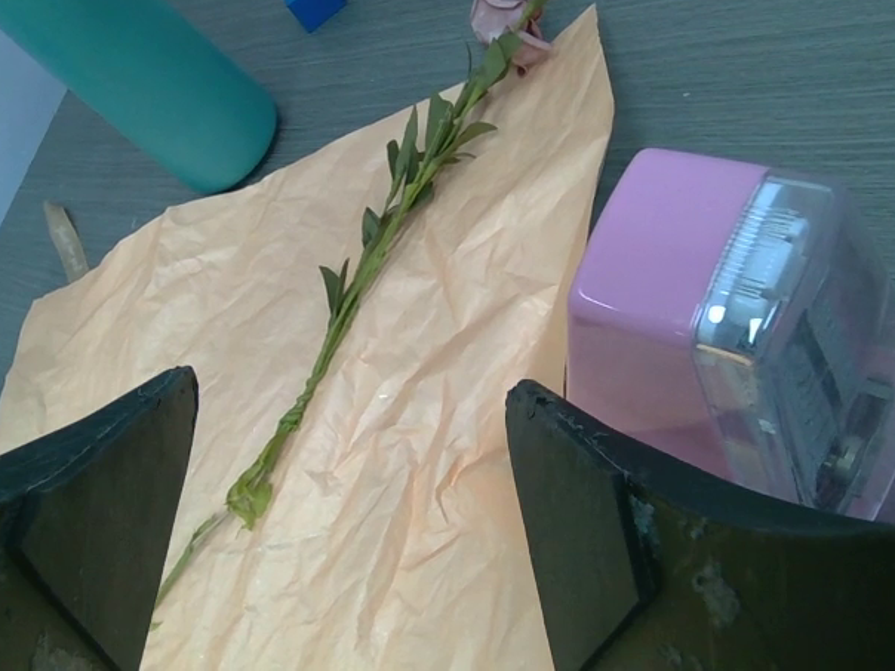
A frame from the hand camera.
> Counting everything to the gripper's right as seen by the camera, is the vase one of the things counted?
No.
> Of the two sideways gaps around the vase, is the gap to the left border the larger one?
No.
